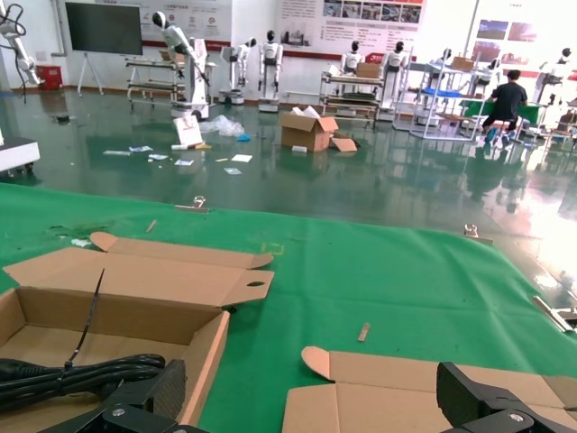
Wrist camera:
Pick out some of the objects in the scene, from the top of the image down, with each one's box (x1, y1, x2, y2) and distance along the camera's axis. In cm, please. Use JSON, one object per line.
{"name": "black television screen", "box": [66, 2, 142, 55], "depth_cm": 560.1}
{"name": "humanoid robot", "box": [152, 12, 209, 120], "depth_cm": 509.7}
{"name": "humanoid robot", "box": [259, 31, 283, 113], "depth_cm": 563.4}
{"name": "humanoid robot", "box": [219, 38, 257, 105], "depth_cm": 576.5}
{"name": "humanoid robot", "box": [380, 41, 407, 109], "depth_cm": 519.1}
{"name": "humanoid robot", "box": [341, 41, 365, 94], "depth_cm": 539.9}
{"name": "humanoid robot", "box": [533, 48, 572, 106], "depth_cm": 482.6}
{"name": "humanoid robot", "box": [429, 48, 453, 88], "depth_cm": 495.7}
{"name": "humanoid robot", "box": [474, 59, 502, 97], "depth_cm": 481.0}
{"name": "metal cart", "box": [393, 60, 488, 142], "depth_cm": 504.2}
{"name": "red box", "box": [36, 66, 63, 90], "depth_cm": 569.7}
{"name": "metal cart", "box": [319, 72, 384, 128], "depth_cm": 572.5}
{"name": "open cardboard box", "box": [279, 113, 338, 152], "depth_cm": 416.2}
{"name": "clear plastic bag", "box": [199, 115, 244, 136], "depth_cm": 481.2}
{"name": "open cardboard box", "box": [0, 233, 273, 433], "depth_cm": 39.5}
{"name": "open cardboard box", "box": [282, 347, 577, 433], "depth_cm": 35.2}
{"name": "black coiled cable", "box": [0, 355, 166, 413], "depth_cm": 30.9}

